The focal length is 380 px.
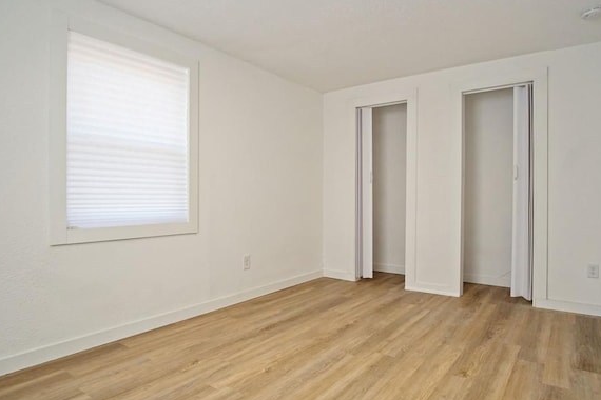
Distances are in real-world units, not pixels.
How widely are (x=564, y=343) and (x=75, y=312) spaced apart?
10.7ft

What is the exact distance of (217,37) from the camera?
3.16 metres

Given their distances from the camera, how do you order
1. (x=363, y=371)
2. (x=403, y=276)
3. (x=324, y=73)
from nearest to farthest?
(x=363, y=371) → (x=324, y=73) → (x=403, y=276)

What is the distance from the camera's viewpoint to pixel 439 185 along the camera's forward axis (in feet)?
13.0

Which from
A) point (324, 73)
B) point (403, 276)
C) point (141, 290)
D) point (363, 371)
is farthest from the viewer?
point (403, 276)

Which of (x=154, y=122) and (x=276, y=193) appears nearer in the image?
(x=154, y=122)

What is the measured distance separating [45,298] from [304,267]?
2.72 m

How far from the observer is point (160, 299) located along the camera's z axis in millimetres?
2970

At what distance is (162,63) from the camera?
3011 millimetres

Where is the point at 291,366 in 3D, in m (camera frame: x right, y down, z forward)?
(-0.05, 0.99, 2.22)

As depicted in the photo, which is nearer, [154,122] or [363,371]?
[363,371]

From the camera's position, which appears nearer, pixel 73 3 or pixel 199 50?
pixel 73 3

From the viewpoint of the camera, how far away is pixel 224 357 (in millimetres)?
2363

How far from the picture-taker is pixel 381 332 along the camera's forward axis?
279cm

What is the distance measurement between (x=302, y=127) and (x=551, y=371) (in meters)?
3.35

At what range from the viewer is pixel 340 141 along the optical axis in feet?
15.5

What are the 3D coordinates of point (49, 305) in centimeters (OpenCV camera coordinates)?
(-154, 65, 235)

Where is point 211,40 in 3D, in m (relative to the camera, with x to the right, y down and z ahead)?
(-0.75, -1.34, 3.23)

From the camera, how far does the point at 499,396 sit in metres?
1.84

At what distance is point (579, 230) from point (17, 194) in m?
4.19

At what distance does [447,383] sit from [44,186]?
2.60 metres

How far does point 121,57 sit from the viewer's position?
2752 mm

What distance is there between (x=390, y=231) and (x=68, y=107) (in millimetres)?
3946
